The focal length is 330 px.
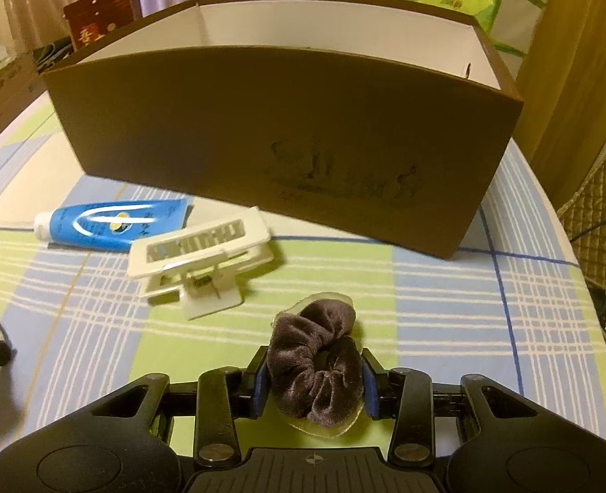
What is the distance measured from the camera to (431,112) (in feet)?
0.443

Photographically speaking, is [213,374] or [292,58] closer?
[213,374]

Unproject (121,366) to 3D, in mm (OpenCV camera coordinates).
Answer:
(-106, 67, 163)

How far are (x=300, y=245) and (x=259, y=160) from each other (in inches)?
2.38

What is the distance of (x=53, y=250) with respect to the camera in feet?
0.733

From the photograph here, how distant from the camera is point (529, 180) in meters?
0.265

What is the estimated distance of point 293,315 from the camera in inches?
5.08

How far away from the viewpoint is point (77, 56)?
218 millimetres

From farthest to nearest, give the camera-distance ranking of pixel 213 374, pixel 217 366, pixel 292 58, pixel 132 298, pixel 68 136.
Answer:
pixel 68 136, pixel 132 298, pixel 217 366, pixel 292 58, pixel 213 374

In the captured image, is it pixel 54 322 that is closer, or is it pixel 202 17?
pixel 54 322

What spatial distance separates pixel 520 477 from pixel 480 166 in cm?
14.2

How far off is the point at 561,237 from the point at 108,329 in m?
0.349

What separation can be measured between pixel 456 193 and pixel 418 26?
248 mm

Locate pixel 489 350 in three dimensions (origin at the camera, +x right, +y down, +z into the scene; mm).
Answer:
(108, 58, 164)

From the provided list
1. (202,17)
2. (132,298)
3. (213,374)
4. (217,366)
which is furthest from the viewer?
(202,17)

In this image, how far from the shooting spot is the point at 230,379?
0.092 m

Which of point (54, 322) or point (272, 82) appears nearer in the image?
point (272, 82)

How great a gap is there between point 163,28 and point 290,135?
0.942ft

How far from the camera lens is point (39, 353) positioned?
16.5 cm

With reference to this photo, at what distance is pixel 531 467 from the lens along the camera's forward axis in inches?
1.59

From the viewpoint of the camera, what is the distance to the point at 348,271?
7.99 inches

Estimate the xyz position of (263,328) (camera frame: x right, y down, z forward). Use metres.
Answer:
(-0.022, 0.045, 0.180)

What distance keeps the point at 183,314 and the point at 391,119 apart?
0.511 ft
